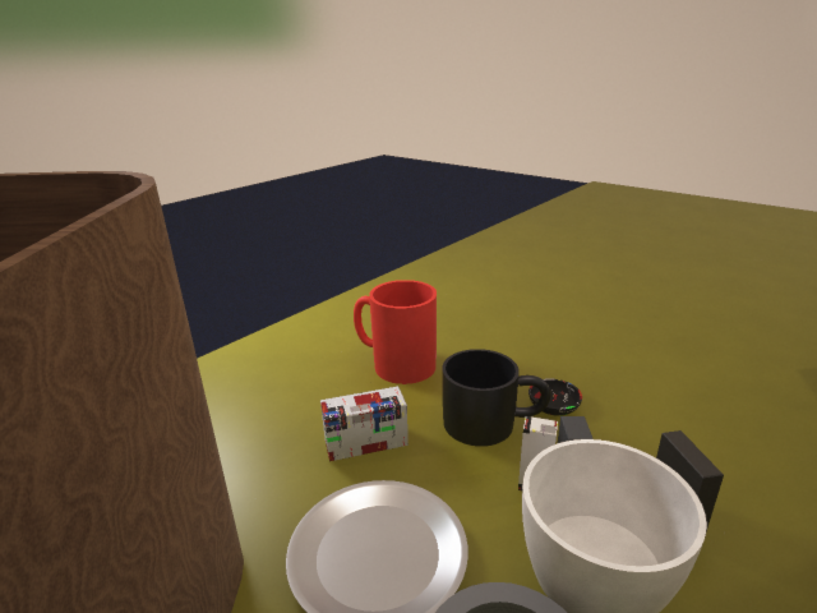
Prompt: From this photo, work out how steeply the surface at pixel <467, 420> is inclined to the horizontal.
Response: 89 deg

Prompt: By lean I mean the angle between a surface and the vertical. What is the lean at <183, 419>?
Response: 0 deg

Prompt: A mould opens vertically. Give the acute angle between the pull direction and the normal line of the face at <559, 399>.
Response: 1 deg

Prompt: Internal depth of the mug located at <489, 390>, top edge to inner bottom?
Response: 61 millimetres

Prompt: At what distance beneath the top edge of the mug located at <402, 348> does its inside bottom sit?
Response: 95 millimetres

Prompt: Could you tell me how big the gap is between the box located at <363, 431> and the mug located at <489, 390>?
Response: 41 millimetres

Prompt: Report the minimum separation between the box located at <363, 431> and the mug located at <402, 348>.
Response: 74 millimetres

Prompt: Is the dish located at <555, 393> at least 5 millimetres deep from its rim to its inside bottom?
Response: Yes

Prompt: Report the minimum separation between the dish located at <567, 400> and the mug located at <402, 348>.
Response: 114 millimetres

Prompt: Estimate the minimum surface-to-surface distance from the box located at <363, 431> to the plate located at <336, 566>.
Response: 45 millimetres

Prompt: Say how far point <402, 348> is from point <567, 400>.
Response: 187 millimetres

